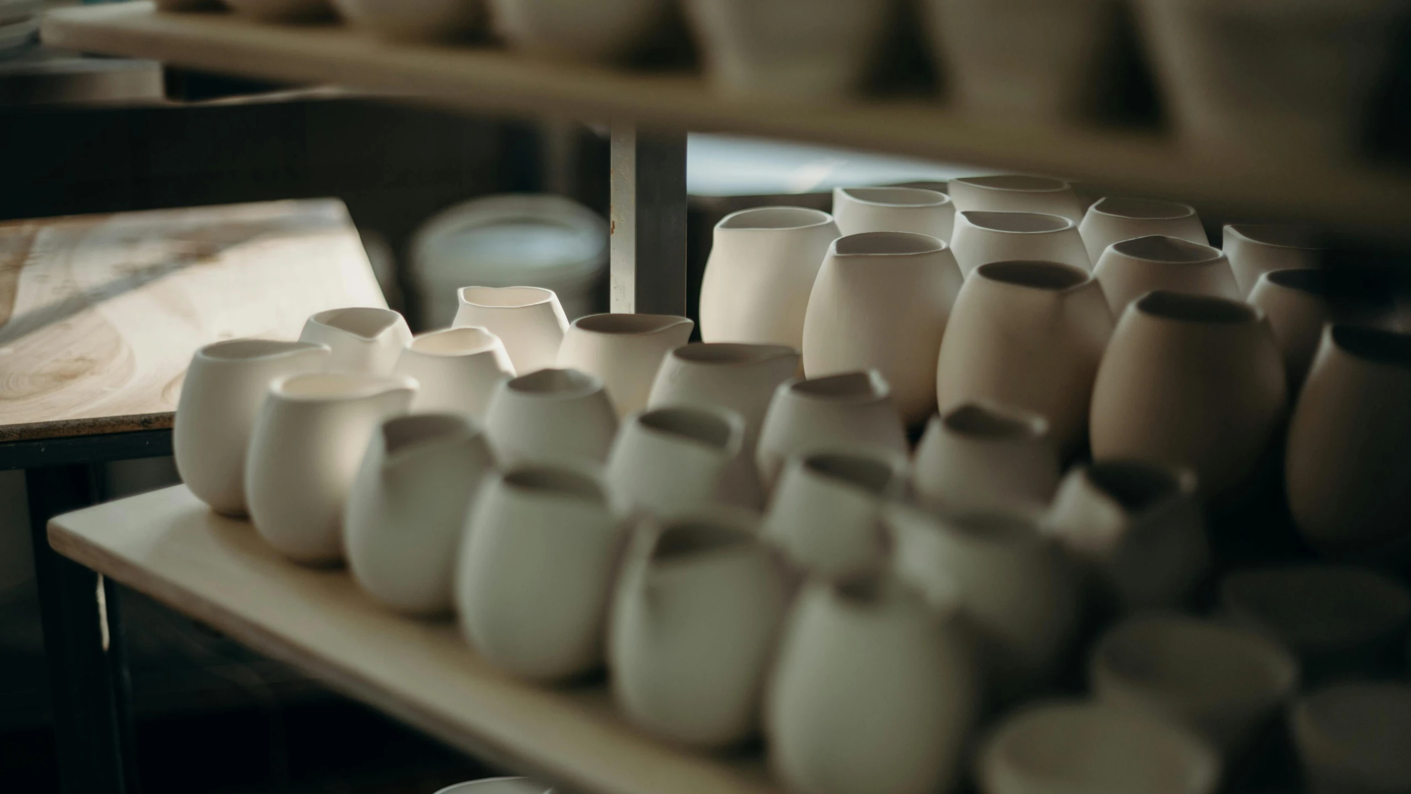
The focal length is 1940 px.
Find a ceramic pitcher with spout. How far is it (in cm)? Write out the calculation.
Pixel: (230, 411)
Endpoints: (191, 490), (266, 339)
Apparent size = sqrt((266 - 191)^2 + (490 - 339)^2) = 169 px
Physical size ≈ 9.5 cm
Distance = focal length * physical size / apparent size = 1940 * 9.5 / 169 = 109.1 cm
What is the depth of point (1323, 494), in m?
0.97
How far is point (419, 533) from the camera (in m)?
0.97
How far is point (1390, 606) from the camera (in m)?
0.90
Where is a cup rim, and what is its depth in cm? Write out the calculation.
Pixel: (1197, 633)
Endpoints: (1092, 649), (1297, 676)
Apparent size = sqrt((1297 - 1092)^2 + (676 - 649)^2) = 207 px
Physical size ≈ 9.2 cm
Distance = focal length * physical size / apparent size = 1940 * 9.2 / 207 = 86.2 cm
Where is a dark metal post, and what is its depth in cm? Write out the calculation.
Pixel: (648, 220)
Endpoints: (647, 133), (649, 313)
Apparent size = sqrt((649 - 647)^2 + (313 - 133)^2) = 180 px
Physical size ≈ 11.5 cm
Distance = focal length * physical size / apparent size = 1940 * 11.5 / 180 = 123.9 cm
